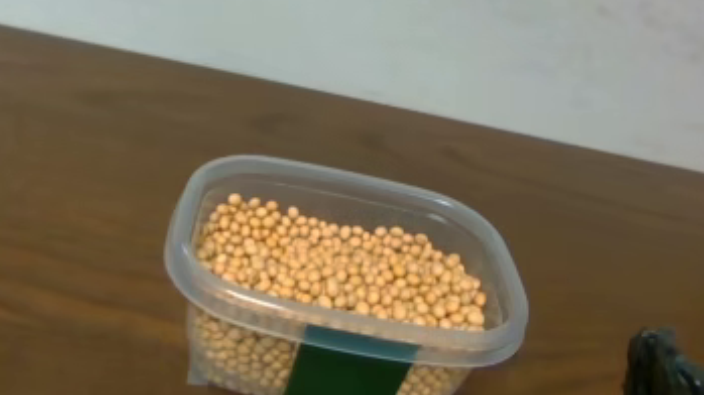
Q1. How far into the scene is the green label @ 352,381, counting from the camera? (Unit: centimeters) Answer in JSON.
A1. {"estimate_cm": 27.8}

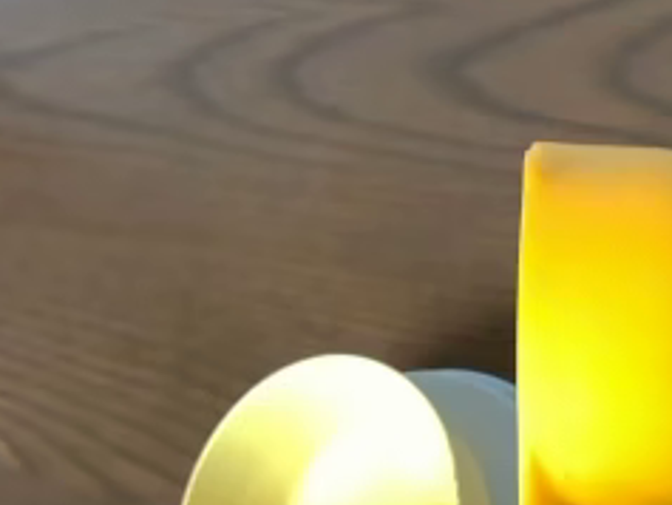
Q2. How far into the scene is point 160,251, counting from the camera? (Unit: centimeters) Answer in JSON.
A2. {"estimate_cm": 54.4}

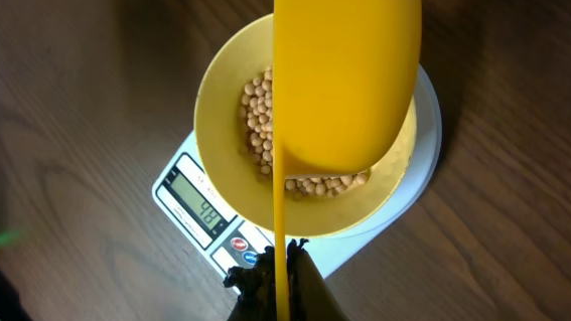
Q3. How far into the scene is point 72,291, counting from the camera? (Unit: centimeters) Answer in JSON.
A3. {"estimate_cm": 34.5}

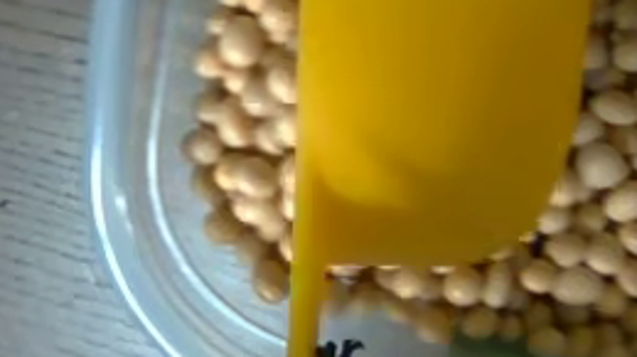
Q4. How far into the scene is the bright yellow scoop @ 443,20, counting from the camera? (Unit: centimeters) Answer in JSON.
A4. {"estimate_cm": 9.4}

